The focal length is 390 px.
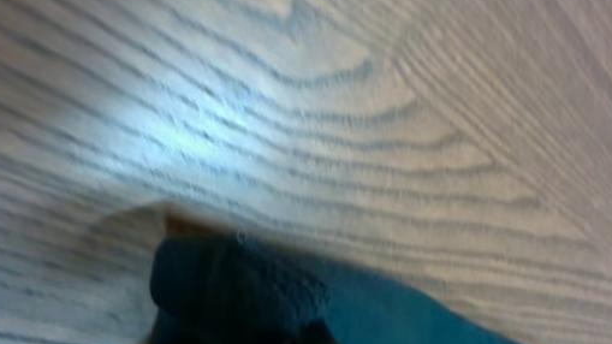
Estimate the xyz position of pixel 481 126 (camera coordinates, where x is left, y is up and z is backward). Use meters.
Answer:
(-0.085, 0.022, -0.191)

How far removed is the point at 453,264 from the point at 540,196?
0.075 meters

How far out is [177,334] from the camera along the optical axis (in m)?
0.126

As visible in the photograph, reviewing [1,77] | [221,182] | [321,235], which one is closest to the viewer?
[1,77]

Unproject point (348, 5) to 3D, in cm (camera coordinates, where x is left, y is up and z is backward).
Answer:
(-1.5, 6.0, -14.4)

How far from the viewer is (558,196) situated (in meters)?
0.236

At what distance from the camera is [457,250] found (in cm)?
19.5

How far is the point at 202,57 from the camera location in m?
0.120

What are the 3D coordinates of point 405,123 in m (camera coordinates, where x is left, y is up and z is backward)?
(-0.042, 0.020, -0.165)

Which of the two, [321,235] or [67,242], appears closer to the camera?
[67,242]

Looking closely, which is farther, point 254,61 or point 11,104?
point 254,61

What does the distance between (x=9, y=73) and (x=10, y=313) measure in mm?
63

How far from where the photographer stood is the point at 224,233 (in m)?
0.131

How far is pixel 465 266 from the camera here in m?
0.200

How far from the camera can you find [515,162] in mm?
209

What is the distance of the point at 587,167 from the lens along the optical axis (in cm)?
24.9

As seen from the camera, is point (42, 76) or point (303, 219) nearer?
point (42, 76)

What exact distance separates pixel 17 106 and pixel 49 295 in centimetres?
5.2

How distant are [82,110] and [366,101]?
98mm

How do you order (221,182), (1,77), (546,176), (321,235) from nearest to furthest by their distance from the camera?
(1,77) < (221,182) < (321,235) < (546,176)

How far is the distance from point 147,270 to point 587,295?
30.1 cm

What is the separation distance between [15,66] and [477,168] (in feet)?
0.611

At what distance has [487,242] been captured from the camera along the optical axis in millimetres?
207
